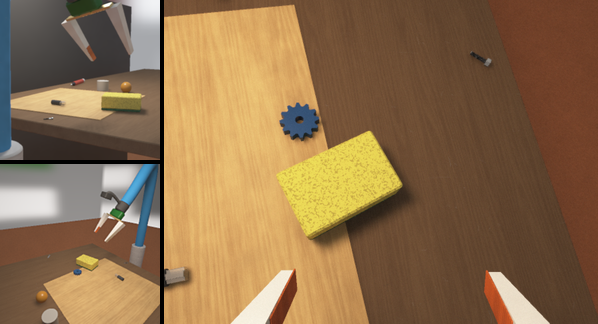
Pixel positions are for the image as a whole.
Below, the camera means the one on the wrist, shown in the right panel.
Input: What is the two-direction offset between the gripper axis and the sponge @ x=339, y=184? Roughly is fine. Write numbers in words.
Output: Five centimetres to the left and one centimetre up
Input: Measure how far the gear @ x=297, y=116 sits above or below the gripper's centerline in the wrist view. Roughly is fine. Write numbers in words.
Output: Seven centimetres up
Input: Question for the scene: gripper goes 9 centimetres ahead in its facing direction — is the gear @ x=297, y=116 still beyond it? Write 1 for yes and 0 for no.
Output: 1
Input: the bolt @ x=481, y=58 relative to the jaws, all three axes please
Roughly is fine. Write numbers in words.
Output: Twelve centimetres to the right, thirteen centimetres up and twenty-eight centimetres forward
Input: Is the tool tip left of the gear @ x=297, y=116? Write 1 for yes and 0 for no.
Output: 0
